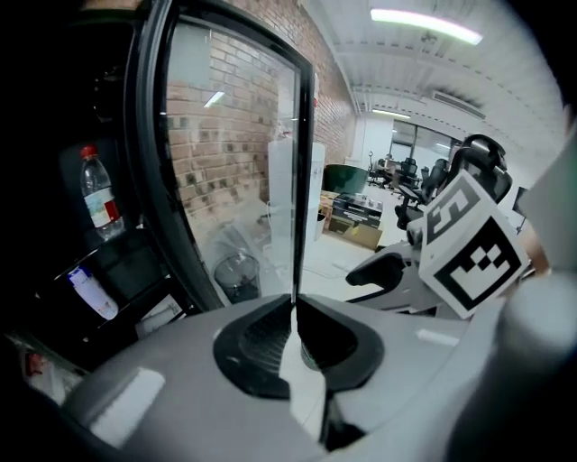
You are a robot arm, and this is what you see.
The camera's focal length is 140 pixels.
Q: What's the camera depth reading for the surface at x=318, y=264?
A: Approximately 3.4 ft
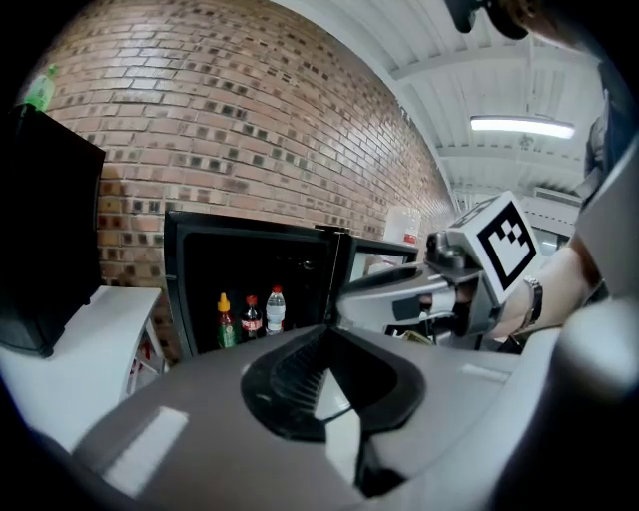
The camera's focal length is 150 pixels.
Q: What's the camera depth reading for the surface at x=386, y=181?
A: Approximately 3.7 ft
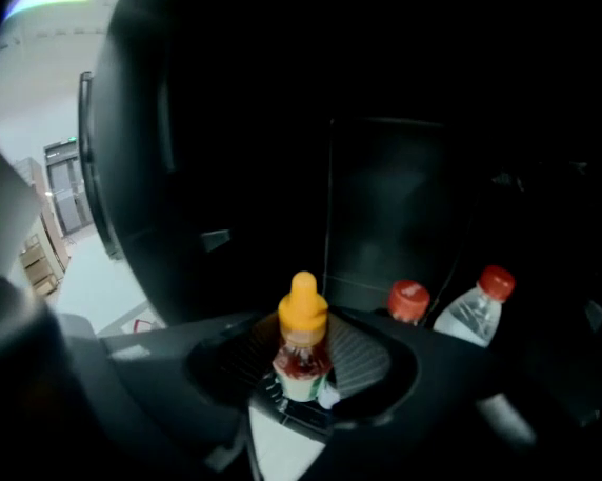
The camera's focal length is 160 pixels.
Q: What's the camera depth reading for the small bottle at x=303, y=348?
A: Approximately 0.3 ft
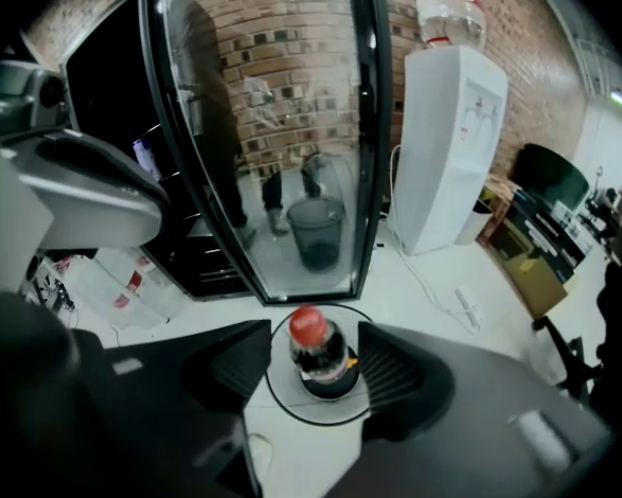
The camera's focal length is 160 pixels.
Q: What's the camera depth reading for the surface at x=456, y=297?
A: Approximately 1.7 ft
